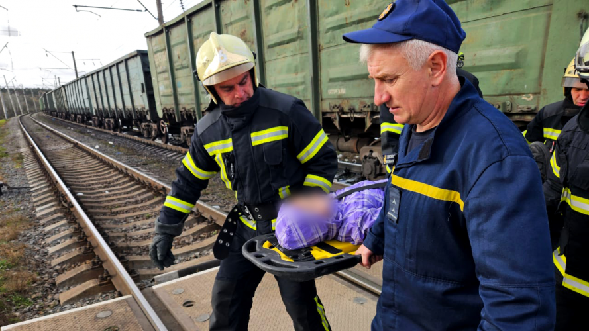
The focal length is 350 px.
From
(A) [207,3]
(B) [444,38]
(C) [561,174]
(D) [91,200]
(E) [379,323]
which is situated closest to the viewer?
(B) [444,38]

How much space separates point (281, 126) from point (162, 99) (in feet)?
37.9

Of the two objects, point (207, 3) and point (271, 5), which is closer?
point (271, 5)

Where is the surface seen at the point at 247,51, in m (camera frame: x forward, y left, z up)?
(2.13, 0.29, 0.71)

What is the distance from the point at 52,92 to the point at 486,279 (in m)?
55.4

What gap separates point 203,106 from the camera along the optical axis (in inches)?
381

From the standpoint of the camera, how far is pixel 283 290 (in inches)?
82.0

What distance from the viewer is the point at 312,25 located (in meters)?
6.02

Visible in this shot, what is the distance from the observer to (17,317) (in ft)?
10.6

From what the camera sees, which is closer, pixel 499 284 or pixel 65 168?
pixel 499 284

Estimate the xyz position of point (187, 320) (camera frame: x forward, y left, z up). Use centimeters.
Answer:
(277, 85, -124)

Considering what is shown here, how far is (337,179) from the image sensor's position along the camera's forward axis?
22.0 ft

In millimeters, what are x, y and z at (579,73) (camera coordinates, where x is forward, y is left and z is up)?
(1663, -1371, 442)

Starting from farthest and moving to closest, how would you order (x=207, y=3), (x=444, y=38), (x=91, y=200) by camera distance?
(x=207, y=3), (x=91, y=200), (x=444, y=38)

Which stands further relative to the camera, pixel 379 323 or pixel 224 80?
pixel 224 80

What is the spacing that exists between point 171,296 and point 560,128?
12.5 feet

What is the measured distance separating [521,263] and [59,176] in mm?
9694

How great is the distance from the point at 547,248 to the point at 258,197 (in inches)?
60.7

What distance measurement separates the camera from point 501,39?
13.0 ft

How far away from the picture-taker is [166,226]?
7.58 feet

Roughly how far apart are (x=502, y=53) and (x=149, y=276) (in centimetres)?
473

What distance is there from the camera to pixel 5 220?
5.88 metres

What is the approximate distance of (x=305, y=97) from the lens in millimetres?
6766
